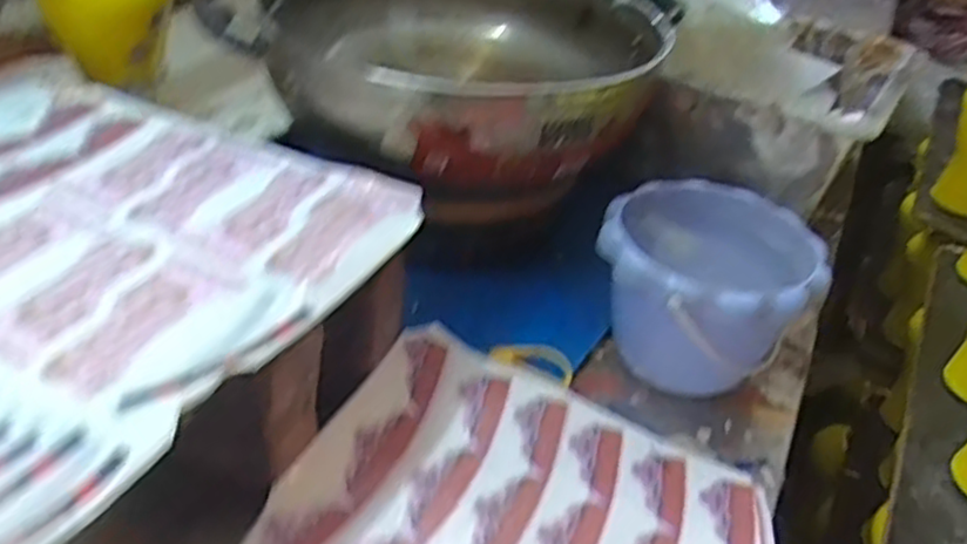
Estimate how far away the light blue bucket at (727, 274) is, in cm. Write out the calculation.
Edges: (595, 250), (828, 250)
Physical span ≈ 17.5 cm
Span in pixels = 828 − 595 = 233 px
Focal length ≈ 840 px
Distance = focal length × physical span ÷ span in pixels = 840 × 17.5 ÷ 233 = 63.1 cm
